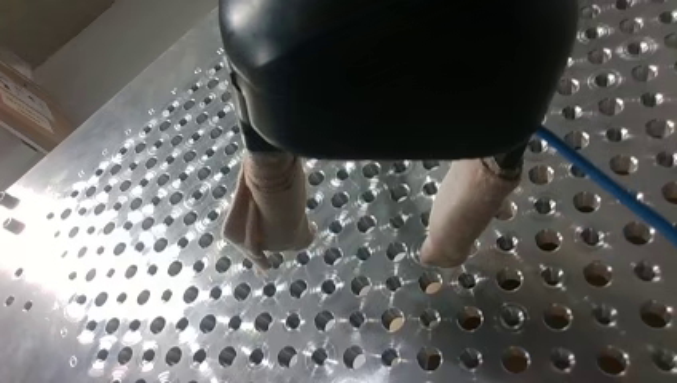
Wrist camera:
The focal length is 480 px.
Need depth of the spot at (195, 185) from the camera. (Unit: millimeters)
Approximately 264mm.
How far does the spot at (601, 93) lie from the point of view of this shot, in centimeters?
19.6cm, roughly.
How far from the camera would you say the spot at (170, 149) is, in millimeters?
290mm or so.
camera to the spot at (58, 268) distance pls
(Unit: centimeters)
It's 27.4cm away.
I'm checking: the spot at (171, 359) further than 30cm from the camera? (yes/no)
No
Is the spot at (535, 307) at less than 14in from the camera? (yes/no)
Yes
